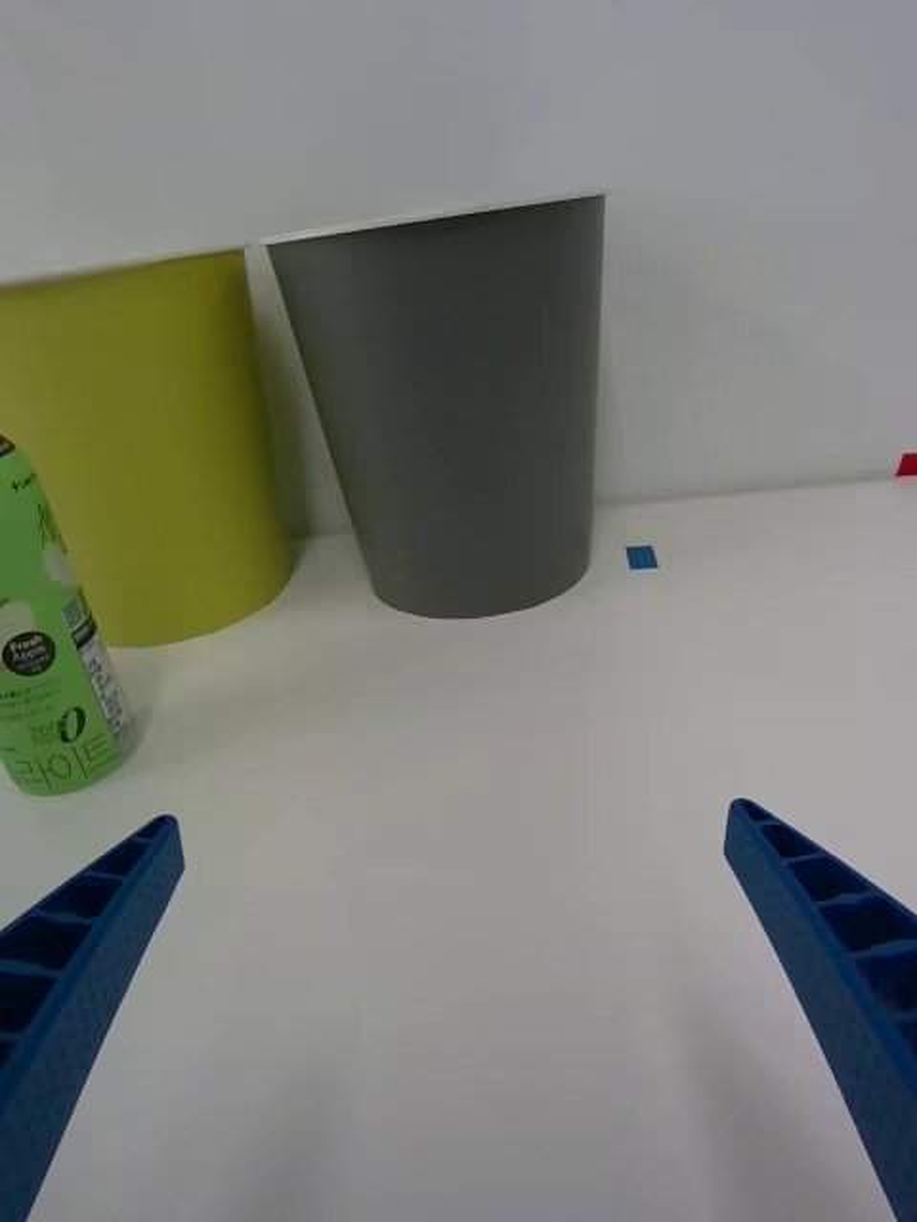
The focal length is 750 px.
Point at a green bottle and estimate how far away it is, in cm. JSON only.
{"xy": [48, 652], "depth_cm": 33.6}
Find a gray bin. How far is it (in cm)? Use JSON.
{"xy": [467, 413], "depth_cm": 40.5}
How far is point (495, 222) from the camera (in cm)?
35.2
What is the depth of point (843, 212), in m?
0.509
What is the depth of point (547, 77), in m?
0.476
